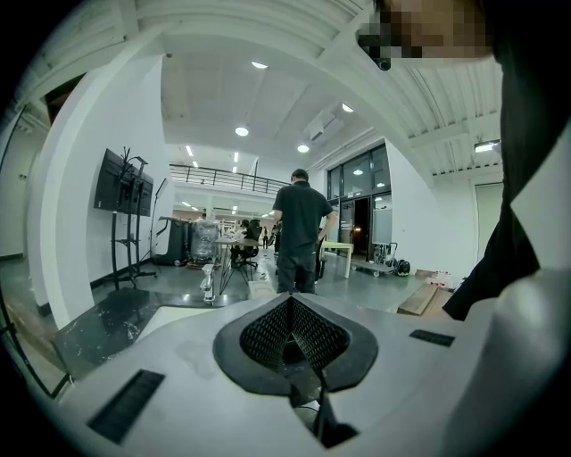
Query: For this image, determine the depth of the point at (407, 213).
Result: 2.96 meters.
Query: Find the distance between the point at (279, 111) and the camera.
Result: 3.97 meters.
Query: Range to the point at (215, 114)?
Result: 3.68 meters.
Query: Is the camera more than 9 meters away from the point at (351, 202)? Yes or no?
Result: No.
